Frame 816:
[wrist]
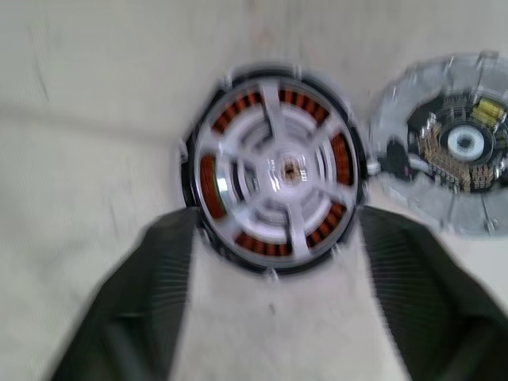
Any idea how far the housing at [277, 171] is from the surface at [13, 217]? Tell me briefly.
approx 10 cm
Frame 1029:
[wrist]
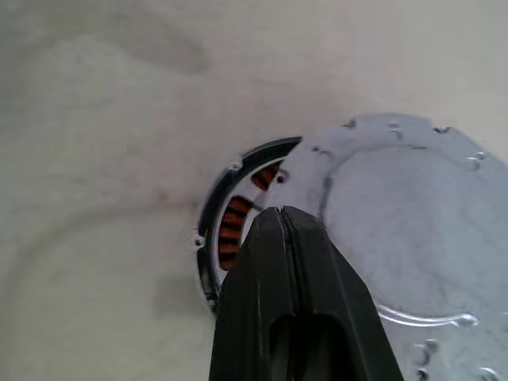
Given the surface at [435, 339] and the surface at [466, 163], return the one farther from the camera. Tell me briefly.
Looks like the surface at [466, 163].
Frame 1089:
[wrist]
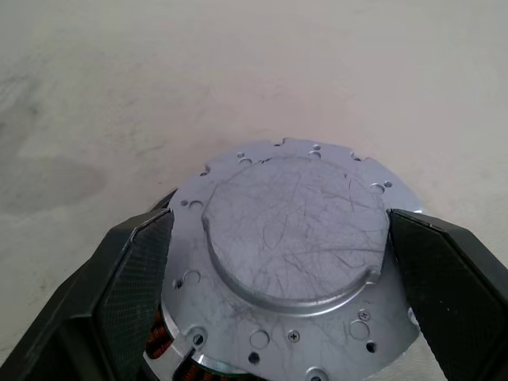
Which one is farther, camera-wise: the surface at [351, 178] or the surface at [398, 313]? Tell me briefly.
It would be the surface at [351, 178].
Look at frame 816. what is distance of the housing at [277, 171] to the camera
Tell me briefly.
Roughly 13 cm.
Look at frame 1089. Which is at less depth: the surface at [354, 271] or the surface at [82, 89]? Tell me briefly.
The surface at [354, 271] is in front.
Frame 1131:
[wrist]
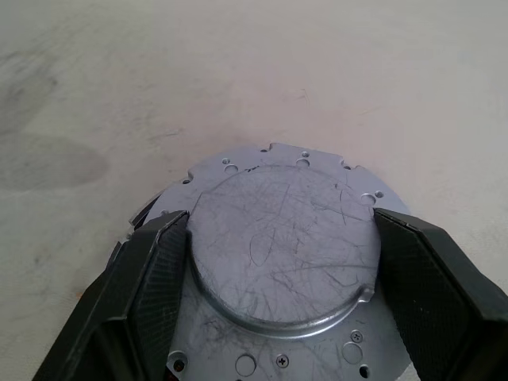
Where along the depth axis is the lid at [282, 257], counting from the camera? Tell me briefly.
9 cm from the camera.
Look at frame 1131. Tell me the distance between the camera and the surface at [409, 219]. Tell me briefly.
It's roughly 8 cm from the lens.
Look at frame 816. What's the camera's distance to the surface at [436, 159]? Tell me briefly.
Roughly 13 cm from the viewpoint.
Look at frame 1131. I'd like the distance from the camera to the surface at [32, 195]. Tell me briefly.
Looks like 13 cm.
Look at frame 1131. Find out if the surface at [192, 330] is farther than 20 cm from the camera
no
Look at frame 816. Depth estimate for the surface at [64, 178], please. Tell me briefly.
Depth: 12 cm.
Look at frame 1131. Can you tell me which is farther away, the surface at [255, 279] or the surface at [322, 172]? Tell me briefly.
The surface at [322, 172] is the farther one.
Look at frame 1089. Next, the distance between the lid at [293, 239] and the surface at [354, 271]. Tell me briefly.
Somewhere around 2 cm.
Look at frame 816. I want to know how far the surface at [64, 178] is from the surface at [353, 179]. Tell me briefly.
It comes to 12 cm.
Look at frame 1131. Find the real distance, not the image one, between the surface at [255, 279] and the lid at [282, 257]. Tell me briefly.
I'd say 1 cm.
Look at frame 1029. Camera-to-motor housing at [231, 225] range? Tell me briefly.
Looks like 12 cm.
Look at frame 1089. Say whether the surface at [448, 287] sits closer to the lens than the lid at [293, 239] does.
yes
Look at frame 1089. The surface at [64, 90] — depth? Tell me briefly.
It's about 20 cm away.
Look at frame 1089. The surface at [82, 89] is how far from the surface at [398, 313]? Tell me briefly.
It comes to 21 cm.
